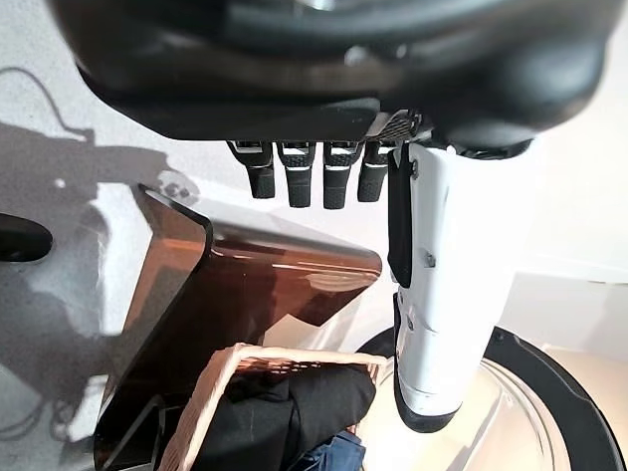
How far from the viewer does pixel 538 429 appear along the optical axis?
1.319 feet

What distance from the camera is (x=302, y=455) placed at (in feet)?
1.10

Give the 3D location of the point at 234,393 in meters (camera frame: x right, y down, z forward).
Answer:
(-0.075, 0.151, 0.315)

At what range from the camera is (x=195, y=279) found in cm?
33.6

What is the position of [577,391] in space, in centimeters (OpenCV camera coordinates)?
(34.4, 20.4, 41.7)

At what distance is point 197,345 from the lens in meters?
0.44

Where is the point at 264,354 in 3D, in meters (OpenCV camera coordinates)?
(-0.047, 0.113, 0.311)

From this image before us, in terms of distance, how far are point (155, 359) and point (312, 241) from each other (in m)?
0.26

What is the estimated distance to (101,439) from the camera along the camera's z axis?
21.10 inches

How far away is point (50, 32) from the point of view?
0.47m

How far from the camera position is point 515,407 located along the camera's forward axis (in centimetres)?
43.3

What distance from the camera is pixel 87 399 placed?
21.24 inches

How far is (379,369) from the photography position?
434 mm

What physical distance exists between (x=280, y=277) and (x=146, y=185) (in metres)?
0.35
